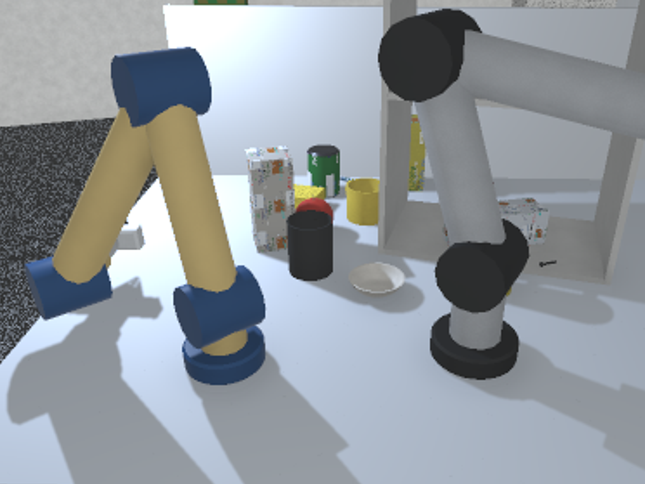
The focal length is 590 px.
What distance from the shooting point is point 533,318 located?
0.943 metres

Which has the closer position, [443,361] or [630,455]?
[630,455]

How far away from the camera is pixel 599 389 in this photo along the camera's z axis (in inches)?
31.24

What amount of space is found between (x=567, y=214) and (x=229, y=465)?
92.8cm

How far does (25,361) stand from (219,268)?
33.9 cm

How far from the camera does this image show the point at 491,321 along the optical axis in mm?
803

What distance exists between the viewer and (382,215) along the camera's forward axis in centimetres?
110.4

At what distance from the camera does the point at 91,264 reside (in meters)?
0.867

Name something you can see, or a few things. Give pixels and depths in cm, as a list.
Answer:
- bowl (377, 280): 105.0 cm
- can (325, 169): 134.2 cm
- box (271, 195): 110.8 cm

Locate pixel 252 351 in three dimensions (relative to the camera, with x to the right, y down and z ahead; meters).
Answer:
(-0.097, 0.152, 0.835)

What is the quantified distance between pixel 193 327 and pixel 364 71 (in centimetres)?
103.3

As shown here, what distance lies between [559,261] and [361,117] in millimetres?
776

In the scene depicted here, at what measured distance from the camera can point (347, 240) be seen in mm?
1196

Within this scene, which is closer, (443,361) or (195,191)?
(195,191)

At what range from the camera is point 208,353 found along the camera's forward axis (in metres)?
0.832

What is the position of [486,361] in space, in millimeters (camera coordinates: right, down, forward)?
(225, 164, 802)

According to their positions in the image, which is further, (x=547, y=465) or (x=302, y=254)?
(x=302, y=254)

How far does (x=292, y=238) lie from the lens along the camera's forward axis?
103.6 cm
